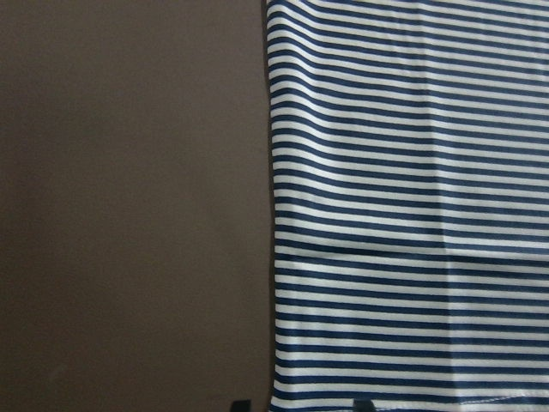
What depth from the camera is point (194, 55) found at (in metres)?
0.194

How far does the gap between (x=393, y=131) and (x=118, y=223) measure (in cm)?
14.0

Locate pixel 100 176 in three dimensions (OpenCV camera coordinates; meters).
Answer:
(-0.079, -0.015, 0.181)

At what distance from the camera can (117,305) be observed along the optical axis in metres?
0.174

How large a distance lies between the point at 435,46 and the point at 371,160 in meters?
0.072

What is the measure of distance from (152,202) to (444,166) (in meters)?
0.144

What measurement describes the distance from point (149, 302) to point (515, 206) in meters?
0.183

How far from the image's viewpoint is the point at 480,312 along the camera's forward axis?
0.614ft

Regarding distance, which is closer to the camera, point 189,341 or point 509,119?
point 189,341

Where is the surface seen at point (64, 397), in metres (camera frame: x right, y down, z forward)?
(-0.088, 0.079, 0.166)

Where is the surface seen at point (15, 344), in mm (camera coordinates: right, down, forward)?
(-110, 58, 168)

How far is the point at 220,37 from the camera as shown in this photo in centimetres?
19.7

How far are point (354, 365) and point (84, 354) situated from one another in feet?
0.386

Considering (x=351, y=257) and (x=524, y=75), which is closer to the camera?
(x=351, y=257)

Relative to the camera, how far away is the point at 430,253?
19.3 cm

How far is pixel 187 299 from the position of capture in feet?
0.584

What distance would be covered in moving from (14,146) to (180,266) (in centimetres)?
9.2

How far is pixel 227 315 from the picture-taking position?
0.179 m

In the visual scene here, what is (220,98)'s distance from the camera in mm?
193

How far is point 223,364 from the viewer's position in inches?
6.92

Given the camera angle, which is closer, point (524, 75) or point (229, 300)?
point (229, 300)
